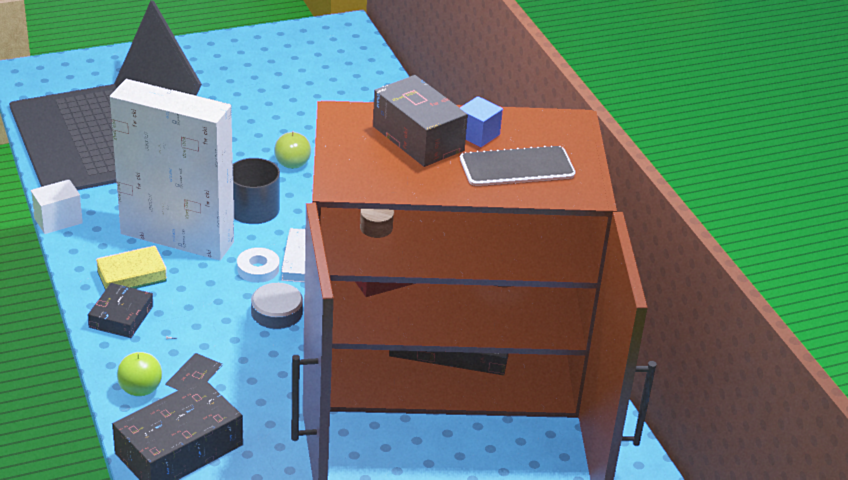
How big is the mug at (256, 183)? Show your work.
Real size ≈ 12.1 cm
Opposite edges: (256, 158), (256, 223)
Apparent size = 223 − 158 = 65 px
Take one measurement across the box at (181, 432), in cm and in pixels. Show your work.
Real size ≈ 17.6 cm
Opposite edges: (123, 462), (233, 407)
Apparent size = √((233 − 123)² + (462 − 407)²) = 123 px
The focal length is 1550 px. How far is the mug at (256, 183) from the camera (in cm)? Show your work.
Depth = focal length × real size / apparent size = 1550 × 12.1 / 65 = 288.5 cm
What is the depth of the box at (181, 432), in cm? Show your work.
Depth = focal length × real size / apparent size = 1550 × 17.6 / 123 = 221.8 cm
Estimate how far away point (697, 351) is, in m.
2.213
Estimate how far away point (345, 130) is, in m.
2.262
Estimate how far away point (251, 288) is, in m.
2.589
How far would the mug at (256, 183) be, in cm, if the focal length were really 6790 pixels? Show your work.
Depth = focal length × real size / apparent size = 6790 × 12.1 / 65 = 1264.0 cm
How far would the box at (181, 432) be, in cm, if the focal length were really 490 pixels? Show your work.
Depth = focal length × real size / apparent size = 490 × 17.6 / 123 = 70.1 cm
